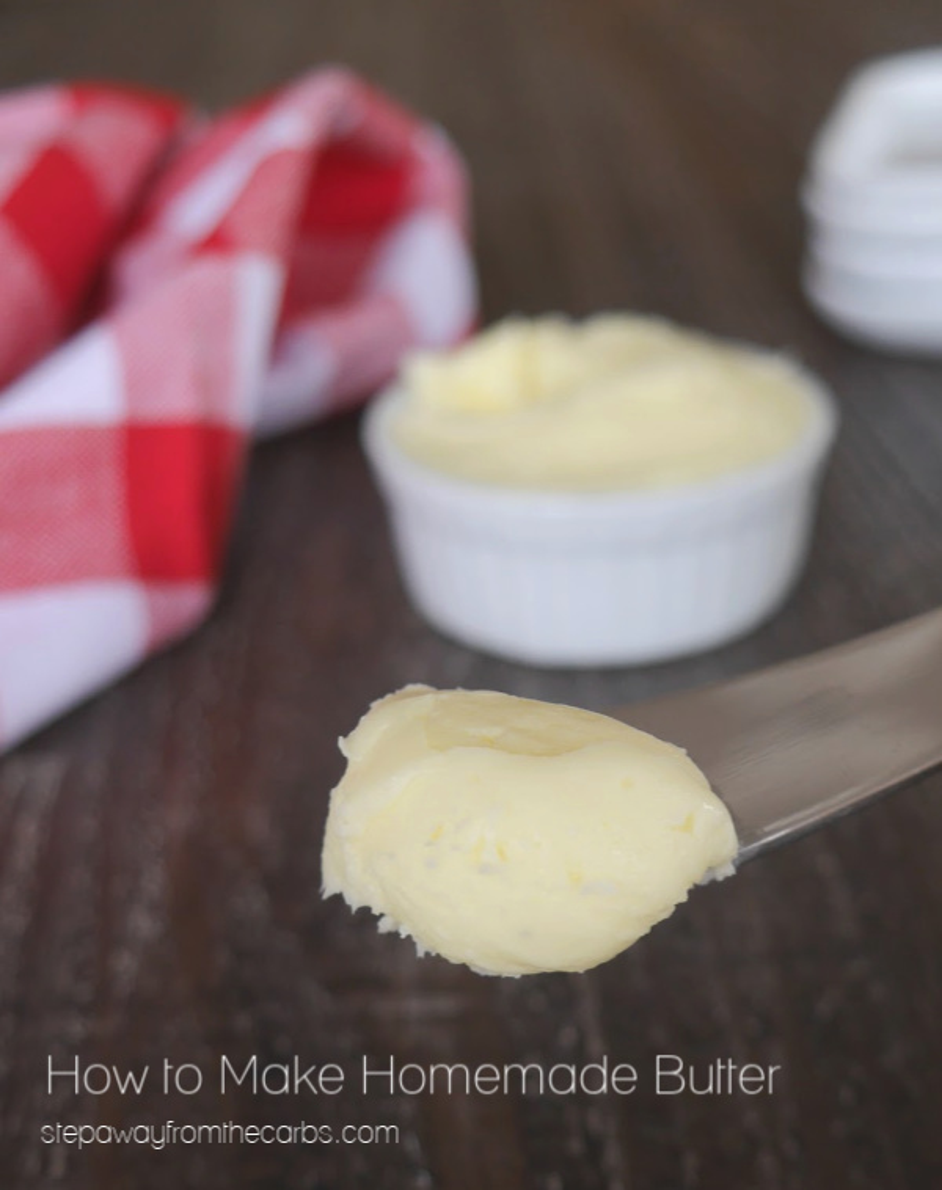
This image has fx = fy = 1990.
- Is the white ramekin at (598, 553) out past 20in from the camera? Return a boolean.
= False
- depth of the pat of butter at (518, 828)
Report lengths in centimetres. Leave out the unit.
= 24.7
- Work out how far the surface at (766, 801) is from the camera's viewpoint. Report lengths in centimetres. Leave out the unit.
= 24.2
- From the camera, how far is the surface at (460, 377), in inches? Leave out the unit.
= 14.9
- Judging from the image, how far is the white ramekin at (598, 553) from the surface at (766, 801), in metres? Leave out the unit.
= 0.117
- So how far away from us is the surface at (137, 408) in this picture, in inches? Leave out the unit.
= 14.6
